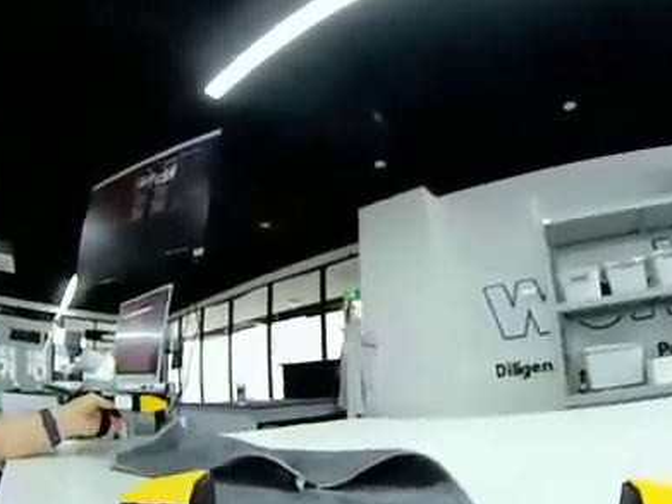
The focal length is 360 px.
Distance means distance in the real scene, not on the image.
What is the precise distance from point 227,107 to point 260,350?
3624 millimetres

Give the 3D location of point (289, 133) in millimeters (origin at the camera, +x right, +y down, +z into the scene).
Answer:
(-384, -923, 2727)

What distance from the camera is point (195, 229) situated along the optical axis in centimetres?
82.5

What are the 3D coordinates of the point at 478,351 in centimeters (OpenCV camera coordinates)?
(111.4, 77.3, 263.1)

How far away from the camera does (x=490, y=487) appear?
0.305 meters

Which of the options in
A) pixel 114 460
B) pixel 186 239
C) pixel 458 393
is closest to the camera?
pixel 114 460

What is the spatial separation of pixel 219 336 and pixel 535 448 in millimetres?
6001

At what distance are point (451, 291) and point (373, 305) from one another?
693 millimetres

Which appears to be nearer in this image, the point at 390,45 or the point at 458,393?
the point at 390,45

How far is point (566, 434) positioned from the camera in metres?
0.514

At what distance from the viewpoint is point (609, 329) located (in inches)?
79.40

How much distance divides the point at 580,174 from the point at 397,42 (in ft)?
5.990

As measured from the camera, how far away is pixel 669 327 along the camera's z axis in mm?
1707

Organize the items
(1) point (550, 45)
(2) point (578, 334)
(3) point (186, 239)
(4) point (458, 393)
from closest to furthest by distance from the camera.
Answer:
1. (3) point (186, 239)
2. (1) point (550, 45)
3. (2) point (578, 334)
4. (4) point (458, 393)

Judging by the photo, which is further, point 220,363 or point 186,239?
point 220,363

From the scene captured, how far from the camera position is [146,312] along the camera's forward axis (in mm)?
876

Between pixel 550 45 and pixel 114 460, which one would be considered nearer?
pixel 114 460

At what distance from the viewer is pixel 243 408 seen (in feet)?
7.586

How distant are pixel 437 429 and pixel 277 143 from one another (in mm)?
2516

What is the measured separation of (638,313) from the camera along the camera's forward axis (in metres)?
1.895

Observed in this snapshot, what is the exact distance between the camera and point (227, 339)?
224.56 inches

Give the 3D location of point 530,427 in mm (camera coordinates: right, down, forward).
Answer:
(426, 385, 660)

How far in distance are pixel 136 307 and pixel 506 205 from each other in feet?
9.225
